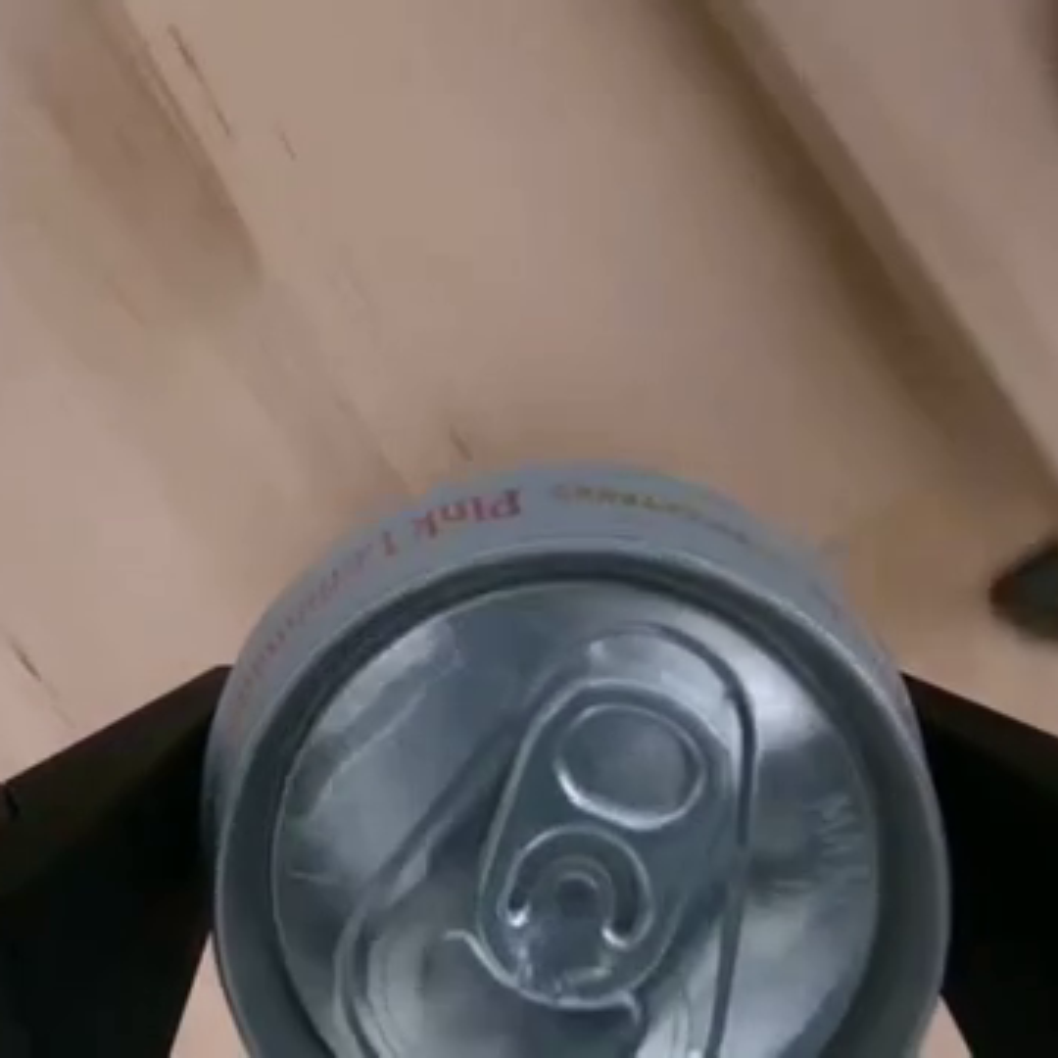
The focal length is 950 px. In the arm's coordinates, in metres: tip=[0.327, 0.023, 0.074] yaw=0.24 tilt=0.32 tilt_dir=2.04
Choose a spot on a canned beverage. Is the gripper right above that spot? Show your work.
Canned beverage: pixel (568, 792)
Going straight down, the gripper lands at: (560, 697)
Gap right in the picture ≈ 0.000 m
Gap up in the picture ≈ -0.001 m
Picture right, in the arm's axes = (cos(yaw), sin(yaw)) = (cos(0.24), sin(0.24)) = (0.971, 0.238)
Picture up, in the arm's axes = (-sin(yaw), cos(yaw)) = (-0.238, 0.971)
Move = gap right × picture right + gap up × picture up = 0.000 × (0.971, 0.238) + (-0.001) × (-0.238, 0.971) = (0.000, -0.001) m
Target = tip + move = (0.327, 0.023) + (0.000, -0.001) = (0.327, 0.022) m
Distance to move = √(0.000² + (-0.001)²) = 0.001 m
Lined up (within 0.02 m)? 0.001 < 0.02, so yes
